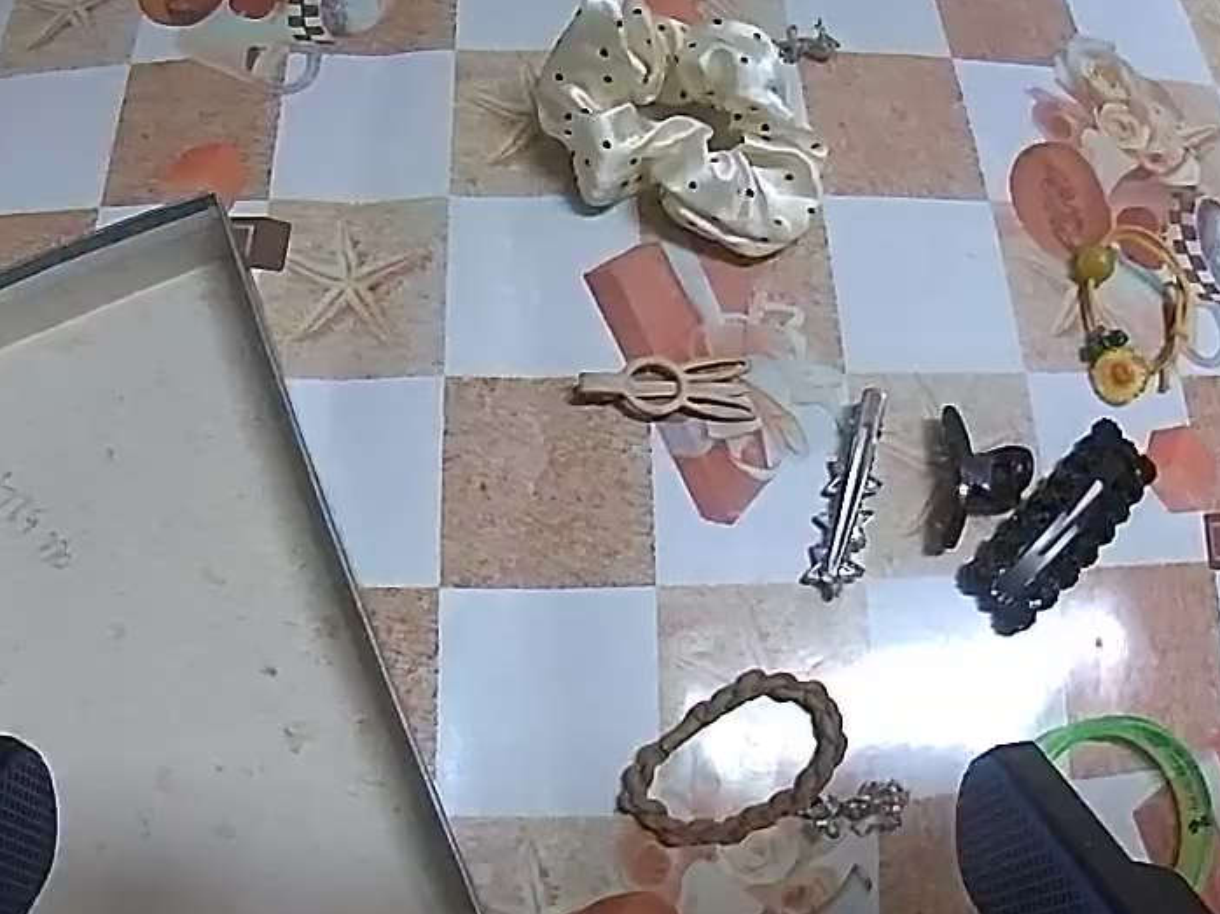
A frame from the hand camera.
(1) From this vantage point, how far off is the cream scrunchie?
Solution: Close to 12.9 inches.
(2) Whats the length of the cream scrunchie
Solution: Roughly 3.9 inches at its longest.
(3) How far from the camera would you say the tray is?
Solution: Looks like 12.6 inches.
